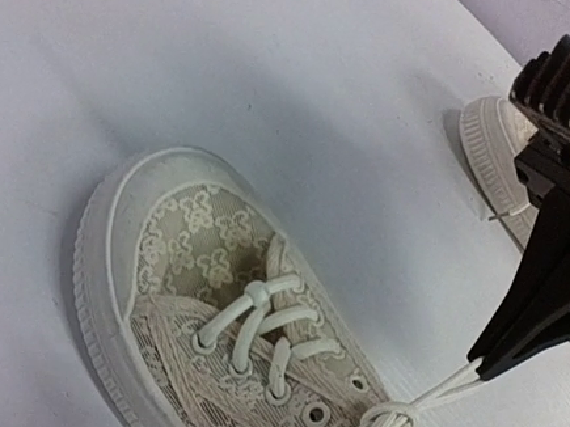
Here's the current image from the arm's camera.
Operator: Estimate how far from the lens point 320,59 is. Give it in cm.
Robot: Around 34.5 centimetres.
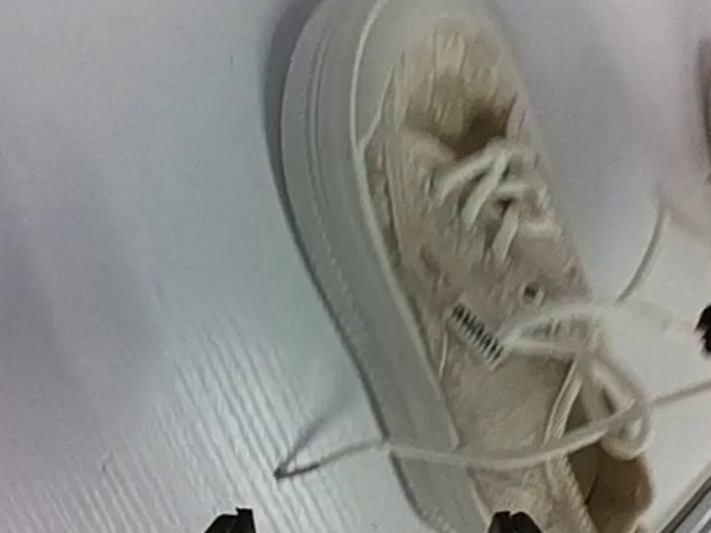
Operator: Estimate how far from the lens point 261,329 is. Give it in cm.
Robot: Around 22.1 centimetres.
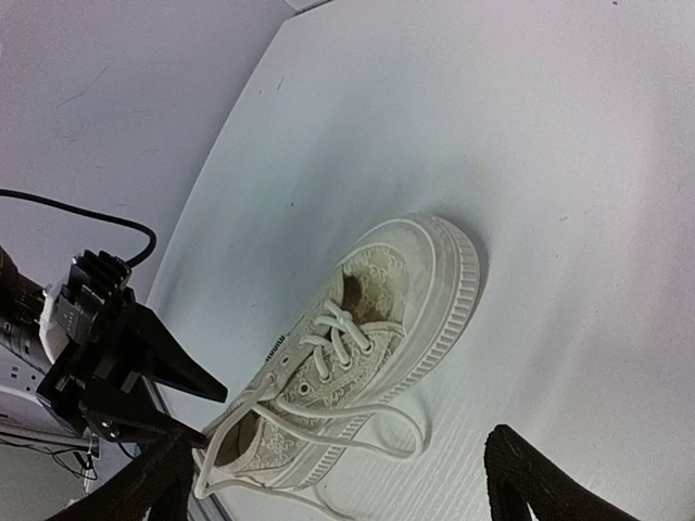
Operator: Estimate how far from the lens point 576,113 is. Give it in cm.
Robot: Around 21.2 centimetres.
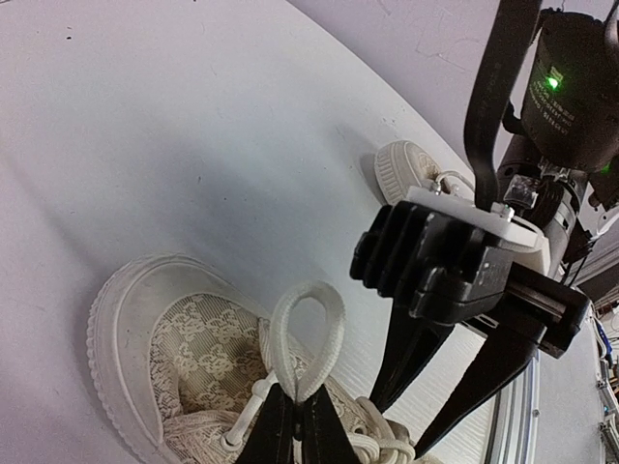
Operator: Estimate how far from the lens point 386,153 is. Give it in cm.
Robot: Around 34.4 centimetres.
